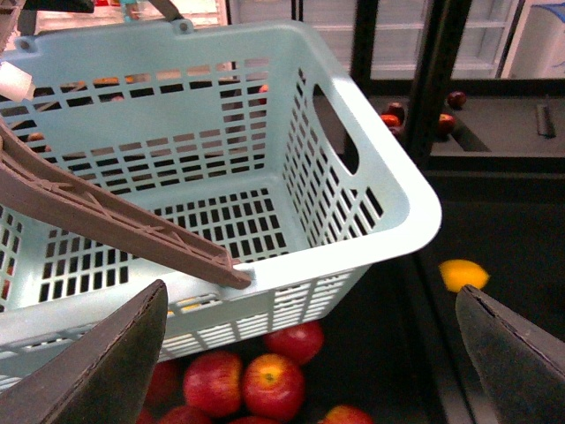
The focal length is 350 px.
**Distance, please: fingertips to the basket at (380, 194). Roughly is fine. Reply in plain English.**
About 156 mm.

